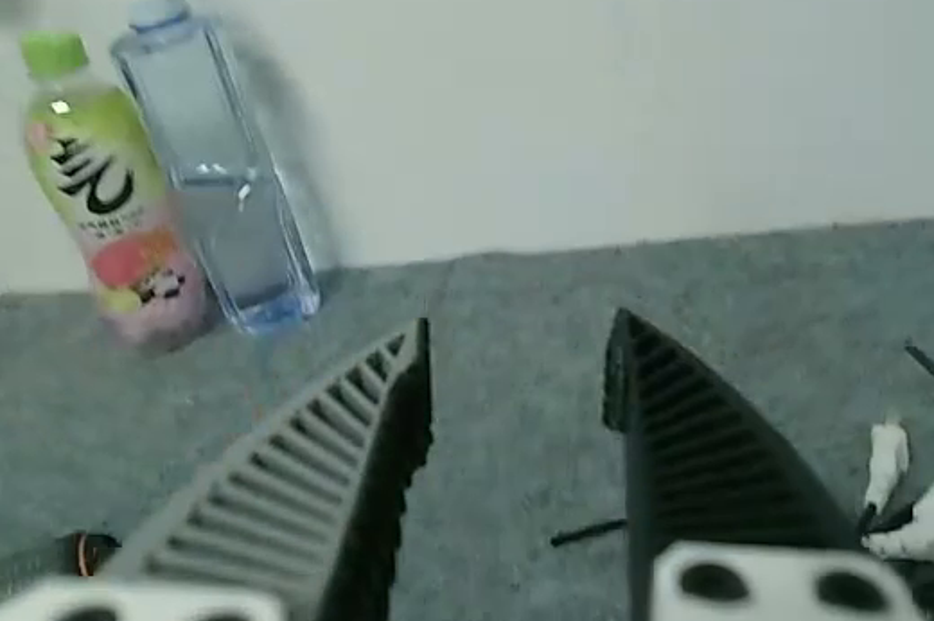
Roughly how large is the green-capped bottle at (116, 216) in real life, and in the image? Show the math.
Physical size ≈ 20.7 cm
Edges: (40, 33), (170, 344)
Size in pixels = √((170 − 40)² + (344 − 33)²) = 337 px
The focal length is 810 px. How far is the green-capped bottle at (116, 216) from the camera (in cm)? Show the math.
Distance = focal length × physical size ÷ size in pixels = 810 × 20.7 ÷ 337 = 49.8 cm
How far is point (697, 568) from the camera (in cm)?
7.6
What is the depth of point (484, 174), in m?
0.553
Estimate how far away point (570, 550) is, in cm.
36.7
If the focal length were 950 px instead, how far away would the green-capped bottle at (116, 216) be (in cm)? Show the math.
Distance = focal length × physical size ÷ size in pixels = 950 × 20.7 ÷ 337 = 58.4 cm
